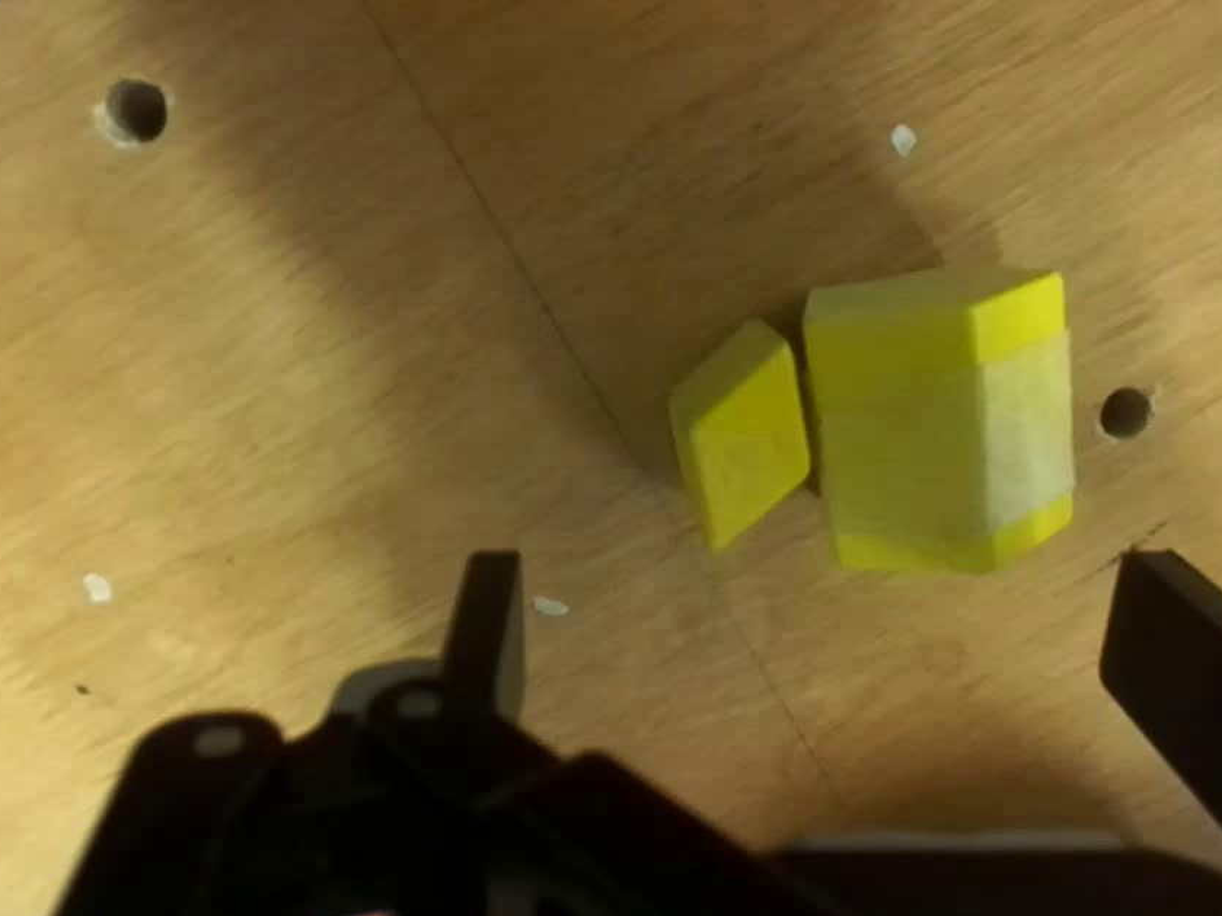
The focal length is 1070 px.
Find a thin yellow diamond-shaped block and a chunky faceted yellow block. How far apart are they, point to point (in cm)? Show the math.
Thin yellow diamond-shaped block: pixel (750, 444), depth: about 16.9 cm
Chunky faceted yellow block: pixel (935, 423), depth: about 15.6 cm
Offset across the image: about 2.5 cm
Depth offset = 16.9 - 15.6 = 1.3 cm
Distance = sqrt(offset across the image^2 + depth offset^2) = sqrt(2.5^2 + 1.3^2) = 2.8 cm
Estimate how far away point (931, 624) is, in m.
0.20
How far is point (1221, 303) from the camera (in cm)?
18.6
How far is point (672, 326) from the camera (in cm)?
18.4
